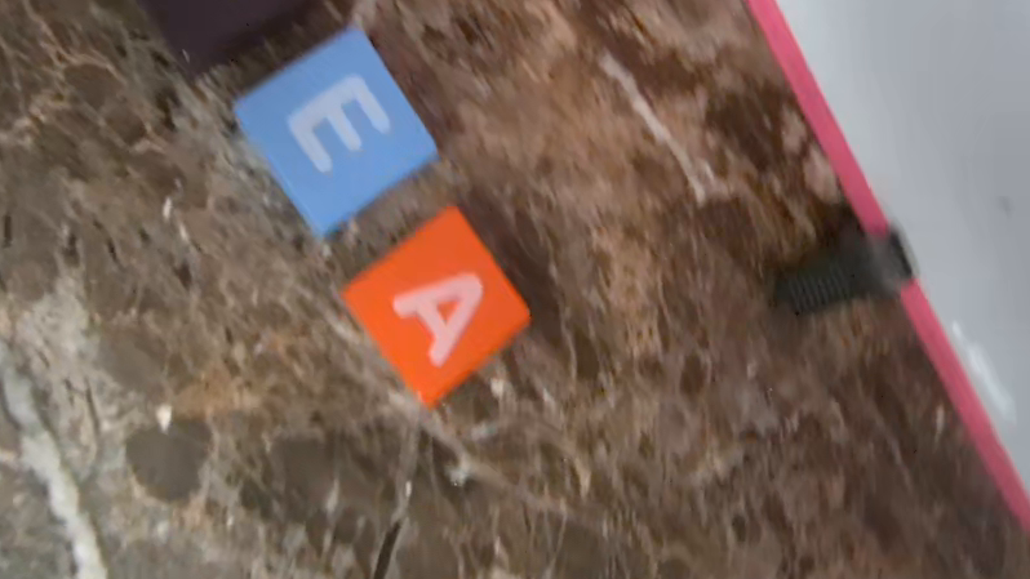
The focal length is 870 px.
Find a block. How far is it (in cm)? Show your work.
Location: (436, 306)
Edges: (382, 351), (495, 263)
Size in the image = √((495 − 382)² + (351 − 263)²) = 143 px
Real size ≈ 3.0 cm
Distance = focal length × real size ÷ size in the image = 870 × 3.0 ÷ 143 = 18.3 cm
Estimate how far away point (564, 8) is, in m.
0.214
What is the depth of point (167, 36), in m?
0.171
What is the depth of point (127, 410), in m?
0.180
